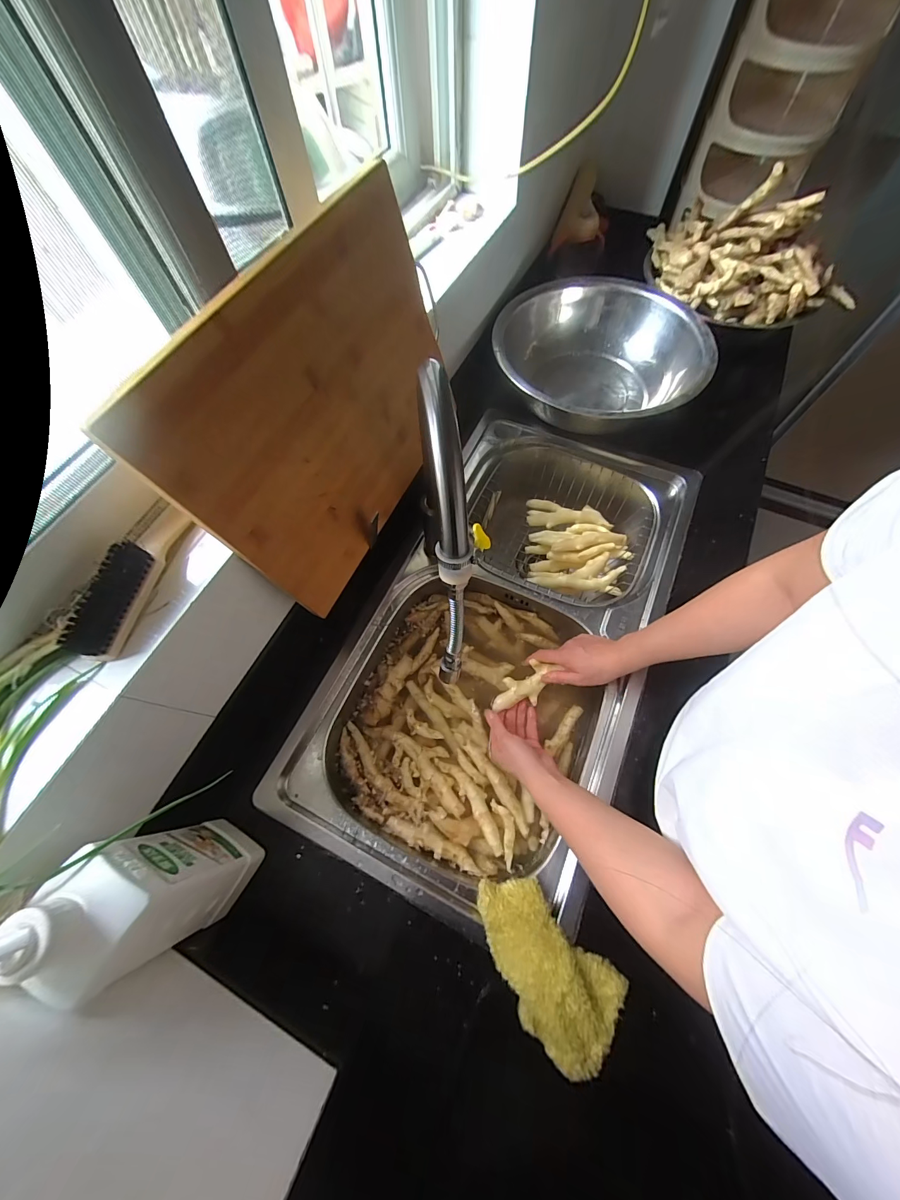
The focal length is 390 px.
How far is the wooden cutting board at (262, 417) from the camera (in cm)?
43.2
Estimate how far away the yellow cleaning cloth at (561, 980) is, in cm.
41.2
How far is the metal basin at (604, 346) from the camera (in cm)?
73.5
